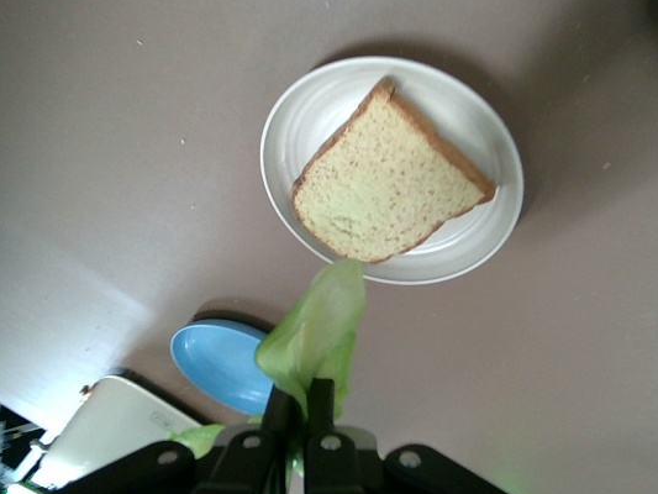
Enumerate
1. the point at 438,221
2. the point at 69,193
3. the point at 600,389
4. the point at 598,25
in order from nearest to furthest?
the point at 598,25 < the point at 438,221 < the point at 600,389 < the point at 69,193

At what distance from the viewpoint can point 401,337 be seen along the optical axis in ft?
1.667

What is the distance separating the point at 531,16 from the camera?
0.272 meters

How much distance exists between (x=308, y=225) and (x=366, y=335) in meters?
0.179

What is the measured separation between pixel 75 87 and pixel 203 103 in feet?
0.430

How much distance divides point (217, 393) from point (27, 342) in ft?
1.391

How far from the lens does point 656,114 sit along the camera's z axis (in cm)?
28.4

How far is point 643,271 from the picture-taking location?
360 mm

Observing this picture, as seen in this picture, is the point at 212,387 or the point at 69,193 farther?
the point at 212,387

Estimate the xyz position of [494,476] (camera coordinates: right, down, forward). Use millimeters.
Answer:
(220, 305, 637)

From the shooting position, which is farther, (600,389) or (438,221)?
(600,389)

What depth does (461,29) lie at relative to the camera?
290 millimetres

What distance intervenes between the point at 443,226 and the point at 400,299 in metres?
0.117

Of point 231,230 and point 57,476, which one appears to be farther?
point 57,476

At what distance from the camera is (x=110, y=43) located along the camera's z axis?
38.3 cm

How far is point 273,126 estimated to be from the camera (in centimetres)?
35.4

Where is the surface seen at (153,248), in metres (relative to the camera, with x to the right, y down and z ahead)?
(-0.201, 0.002, 0.552)

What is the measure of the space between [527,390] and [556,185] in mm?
257

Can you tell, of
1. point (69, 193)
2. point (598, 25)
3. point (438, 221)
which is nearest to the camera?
point (598, 25)

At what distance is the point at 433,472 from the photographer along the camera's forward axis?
10.6 cm

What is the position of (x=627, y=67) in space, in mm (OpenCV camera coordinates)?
(176, -106, 272)

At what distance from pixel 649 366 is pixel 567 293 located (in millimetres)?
112

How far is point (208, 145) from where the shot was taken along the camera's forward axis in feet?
1.376
